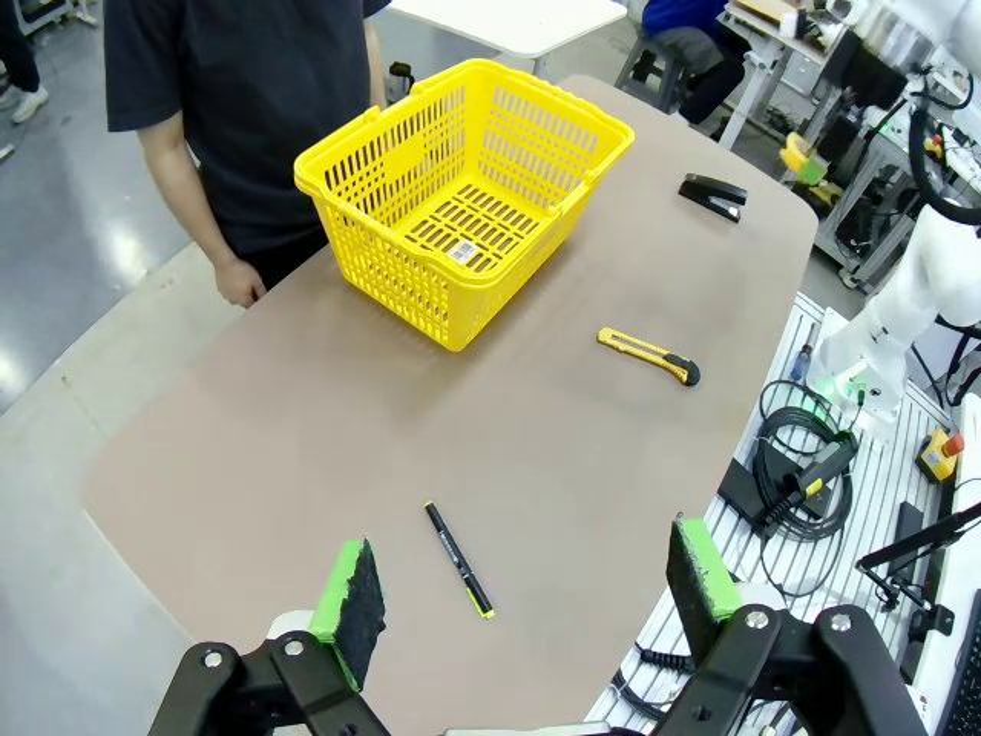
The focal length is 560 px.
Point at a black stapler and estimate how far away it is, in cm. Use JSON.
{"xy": [716, 195], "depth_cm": 85.6}
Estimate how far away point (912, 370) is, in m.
1.91
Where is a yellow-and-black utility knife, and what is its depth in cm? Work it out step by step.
Position in the image: (679, 367)
Edges: (602, 329), (699, 378)
Size in the image = √((699 − 602)² + (378 − 329)²) = 109 px
True size ≈ 14.3 cm
Distance from the camera = focal length × true size ÷ size in the image = 560 × 14.3 ÷ 109 = 73.5 cm
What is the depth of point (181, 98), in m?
0.61
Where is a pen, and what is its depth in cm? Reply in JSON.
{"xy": [479, 597], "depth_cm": 52.3}
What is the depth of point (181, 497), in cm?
53.0
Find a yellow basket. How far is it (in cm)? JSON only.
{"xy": [448, 192], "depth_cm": 79.2}
